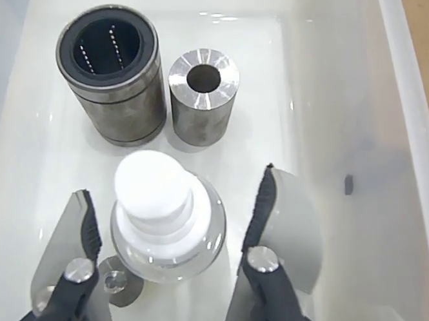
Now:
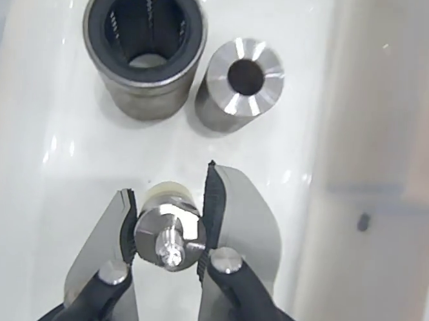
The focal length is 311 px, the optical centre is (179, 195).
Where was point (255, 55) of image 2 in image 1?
[208, 59]
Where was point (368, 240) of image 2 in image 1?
[356, 201]
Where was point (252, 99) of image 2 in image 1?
[211, 94]
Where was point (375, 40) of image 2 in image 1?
[318, 35]
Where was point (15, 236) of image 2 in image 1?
[14, 273]
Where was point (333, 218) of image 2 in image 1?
[325, 202]
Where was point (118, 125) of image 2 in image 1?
[106, 154]
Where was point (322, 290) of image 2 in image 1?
[334, 281]
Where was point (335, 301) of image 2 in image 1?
[348, 284]
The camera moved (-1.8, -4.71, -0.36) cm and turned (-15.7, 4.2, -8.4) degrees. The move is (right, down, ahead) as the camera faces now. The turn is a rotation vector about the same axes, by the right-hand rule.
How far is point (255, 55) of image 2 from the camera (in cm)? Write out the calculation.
Match in image 1: (208, 59)
Lens distortion: small
Without the rotation = (208, 59) rotated by (15.7, -4.2, 8.4) degrees = (218, -52)
Shift in y = -52 - 55 = -107 px
Pixels from centre = -52 - 195 = -247 px
Depth = (focal length × move down - pixels from centre × move ahead) / shift = (311 × (-4.71) - (-247) × (-0.36)) / (-107) = (-1464.81 - 88.92) / (-107) = -1553.73 / (-107) = 14.5 cm
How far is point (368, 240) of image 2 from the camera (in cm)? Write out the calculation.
Match in image 1: (356, 201)
Lens distortion: too large to triangulate
Depth by eye ≈ 14.8 cm
